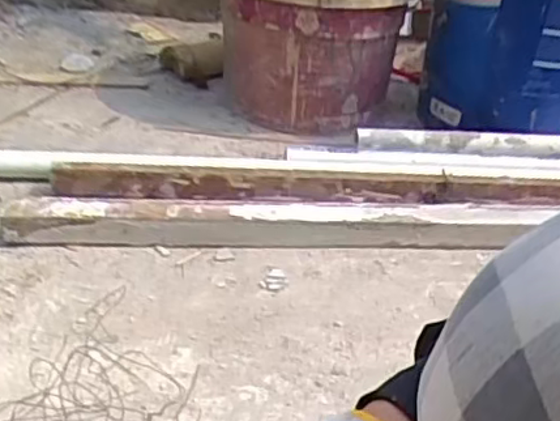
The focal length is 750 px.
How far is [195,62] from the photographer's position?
4.105 ft

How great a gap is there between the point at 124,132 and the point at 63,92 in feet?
0.500

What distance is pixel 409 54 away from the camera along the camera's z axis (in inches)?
54.57

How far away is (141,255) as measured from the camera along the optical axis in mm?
829

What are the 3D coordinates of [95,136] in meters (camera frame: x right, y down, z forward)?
(-0.257, -0.102, 1.089)

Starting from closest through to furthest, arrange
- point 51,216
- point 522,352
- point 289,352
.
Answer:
1. point 522,352
2. point 289,352
3. point 51,216

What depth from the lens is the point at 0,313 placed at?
73.0 cm

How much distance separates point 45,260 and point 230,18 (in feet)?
1.651

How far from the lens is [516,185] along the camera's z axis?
3.130 ft

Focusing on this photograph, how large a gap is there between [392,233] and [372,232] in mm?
24

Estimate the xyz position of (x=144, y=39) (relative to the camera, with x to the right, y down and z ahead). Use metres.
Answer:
(-0.245, -0.309, 1.424)

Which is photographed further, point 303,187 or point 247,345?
point 303,187

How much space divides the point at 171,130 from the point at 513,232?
50.1 cm

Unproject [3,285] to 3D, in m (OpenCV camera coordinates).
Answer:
(-0.276, 0.077, 0.770)

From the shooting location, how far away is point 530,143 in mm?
1030

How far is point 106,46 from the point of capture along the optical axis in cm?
139.8

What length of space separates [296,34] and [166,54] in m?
0.313

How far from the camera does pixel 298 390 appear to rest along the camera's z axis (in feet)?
2.178

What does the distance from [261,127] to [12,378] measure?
0.583 m

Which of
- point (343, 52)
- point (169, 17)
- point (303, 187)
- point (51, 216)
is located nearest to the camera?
point (51, 216)

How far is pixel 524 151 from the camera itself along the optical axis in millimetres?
1022

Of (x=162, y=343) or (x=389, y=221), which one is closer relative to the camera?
(x=162, y=343)
